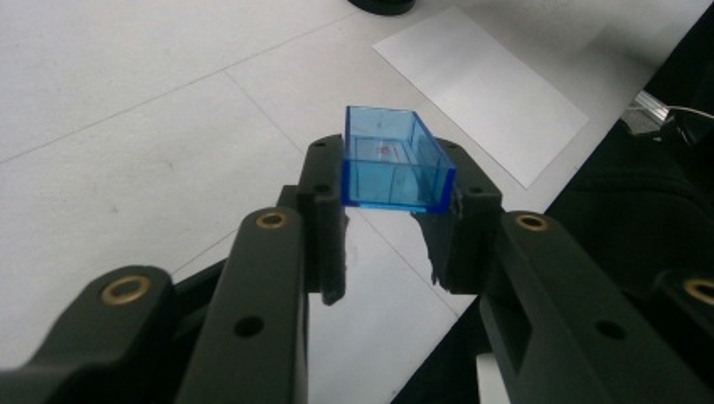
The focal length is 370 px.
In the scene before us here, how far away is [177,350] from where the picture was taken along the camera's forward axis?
2.43 inches

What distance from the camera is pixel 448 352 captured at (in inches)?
7.37

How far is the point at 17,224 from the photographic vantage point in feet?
0.52

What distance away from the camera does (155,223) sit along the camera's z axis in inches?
6.83

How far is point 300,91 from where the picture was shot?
23.3cm

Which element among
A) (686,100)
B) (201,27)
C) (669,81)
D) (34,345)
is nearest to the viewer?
(34,345)

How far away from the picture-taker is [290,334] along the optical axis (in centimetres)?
5.2

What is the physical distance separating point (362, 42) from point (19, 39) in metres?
0.20

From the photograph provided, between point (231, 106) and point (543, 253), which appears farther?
point (231, 106)

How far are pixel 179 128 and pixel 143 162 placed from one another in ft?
0.09

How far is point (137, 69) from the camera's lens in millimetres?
211

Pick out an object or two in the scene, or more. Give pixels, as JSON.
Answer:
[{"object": "clear blue rectangular cap", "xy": [393, 160]}]

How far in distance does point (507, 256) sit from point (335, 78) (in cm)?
19.9

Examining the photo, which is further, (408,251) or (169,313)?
(408,251)

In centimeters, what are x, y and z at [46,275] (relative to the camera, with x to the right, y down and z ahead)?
(-13.1, 3.1, 15.3)

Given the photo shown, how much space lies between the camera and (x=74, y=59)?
0.20 meters

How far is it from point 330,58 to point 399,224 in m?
0.13

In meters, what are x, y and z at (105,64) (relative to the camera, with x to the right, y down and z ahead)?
(-0.144, -0.079, 0.207)
